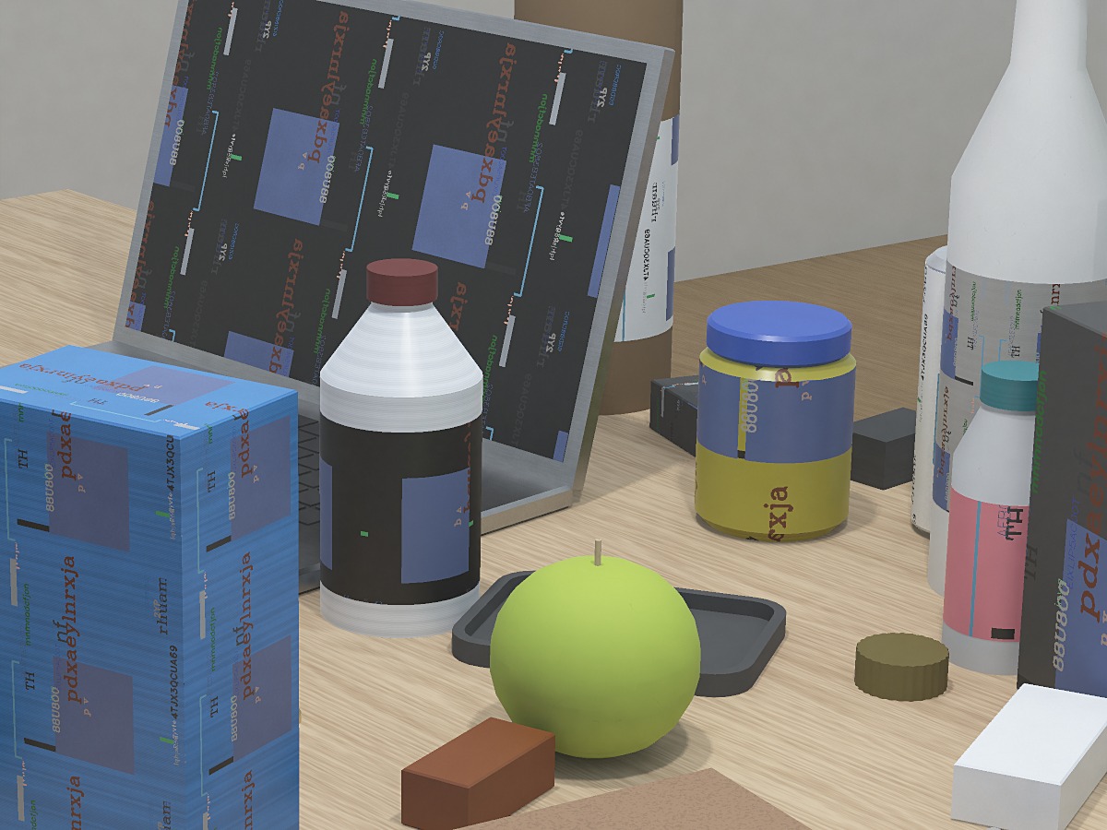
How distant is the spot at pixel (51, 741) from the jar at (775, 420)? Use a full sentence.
In the real scene, the jar at (775, 420) and the spot at pixel (51, 741) are separated by 47 centimetres, point to point.
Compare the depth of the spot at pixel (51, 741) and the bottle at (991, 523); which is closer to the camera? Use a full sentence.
Comparing the spot at pixel (51, 741) and the bottle at (991, 523), the smaller distance from the camera belongs to the spot at pixel (51, 741).
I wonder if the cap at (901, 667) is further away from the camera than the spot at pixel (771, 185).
no
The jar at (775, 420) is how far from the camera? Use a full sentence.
The jar at (775, 420) has a depth from the camera of 142 centimetres.
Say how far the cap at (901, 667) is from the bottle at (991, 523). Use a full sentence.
The 3D distance between the cap at (901, 667) and the bottle at (991, 523) comes to 7 centimetres.
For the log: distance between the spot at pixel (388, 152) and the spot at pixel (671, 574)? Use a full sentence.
The spot at pixel (671, 574) lies at a distance from the spot at pixel (388, 152) of about 30 centimetres.
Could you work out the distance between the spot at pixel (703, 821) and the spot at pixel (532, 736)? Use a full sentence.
The spot at pixel (703, 821) and the spot at pixel (532, 736) are 10 centimetres apart.
